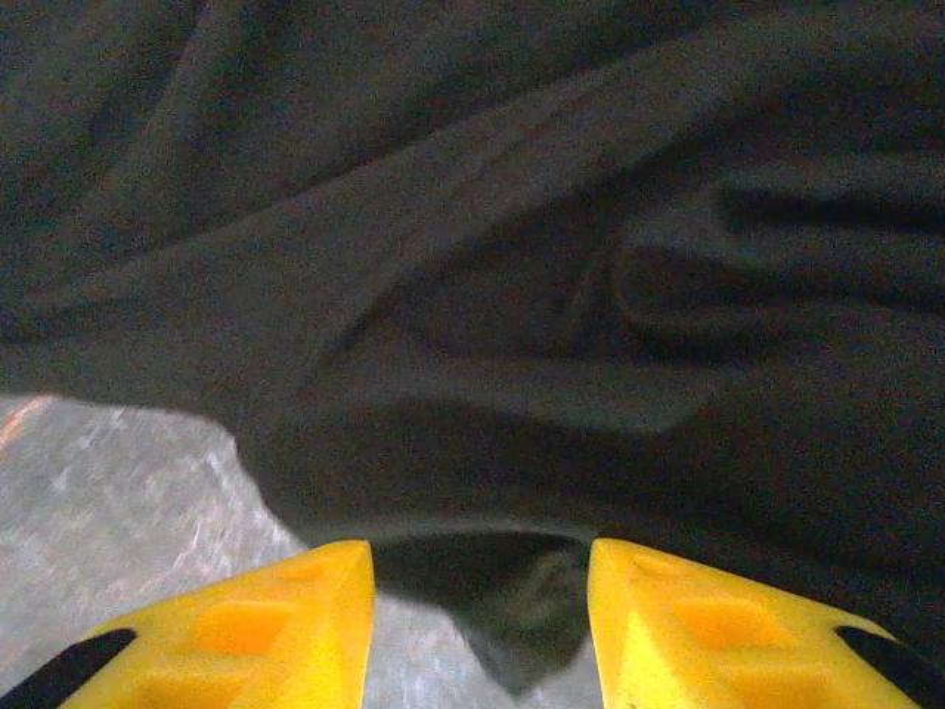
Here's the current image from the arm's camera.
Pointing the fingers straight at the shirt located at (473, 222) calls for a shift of 0.1 centimeters left and 4.6 centimeters up.
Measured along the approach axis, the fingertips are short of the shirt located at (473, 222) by 4.1 centimeters.
